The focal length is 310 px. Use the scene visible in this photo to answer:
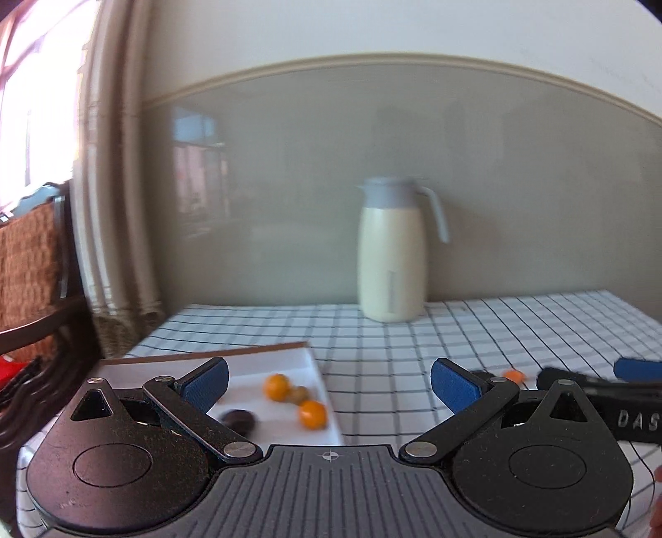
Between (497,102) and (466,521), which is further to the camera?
(497,102)

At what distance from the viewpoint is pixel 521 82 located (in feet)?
1.641

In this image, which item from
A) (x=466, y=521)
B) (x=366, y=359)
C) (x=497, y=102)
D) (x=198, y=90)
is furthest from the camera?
(x=198, y=90)

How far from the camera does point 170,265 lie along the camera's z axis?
716 mm

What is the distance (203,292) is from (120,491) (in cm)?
74.0

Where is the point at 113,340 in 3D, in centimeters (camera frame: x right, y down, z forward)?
(-54.2, 13.5, 62.9)

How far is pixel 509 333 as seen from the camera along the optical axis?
0.488 m

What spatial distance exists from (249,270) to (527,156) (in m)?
0.698

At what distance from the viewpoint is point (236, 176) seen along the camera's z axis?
641mm

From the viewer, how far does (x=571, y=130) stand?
0.511 m

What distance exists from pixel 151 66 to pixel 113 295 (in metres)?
0.617

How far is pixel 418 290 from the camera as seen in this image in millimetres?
563

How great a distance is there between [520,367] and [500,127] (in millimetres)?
506

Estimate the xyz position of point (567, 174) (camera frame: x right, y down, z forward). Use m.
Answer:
(0.572, -0.270, 0.547)

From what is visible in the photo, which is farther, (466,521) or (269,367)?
(269,367)

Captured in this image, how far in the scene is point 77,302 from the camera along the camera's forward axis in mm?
599

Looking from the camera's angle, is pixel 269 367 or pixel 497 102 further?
pixel 497 102

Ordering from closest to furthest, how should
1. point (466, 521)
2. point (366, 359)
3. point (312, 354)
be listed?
point (466, 521) < point (312, 354) < point (366, 359)

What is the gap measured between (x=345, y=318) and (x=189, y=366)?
313mm

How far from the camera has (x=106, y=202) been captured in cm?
55.1

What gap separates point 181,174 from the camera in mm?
649

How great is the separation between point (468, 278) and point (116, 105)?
932 millimetres

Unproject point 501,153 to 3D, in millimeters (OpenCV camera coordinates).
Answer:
(375, -292, 561)
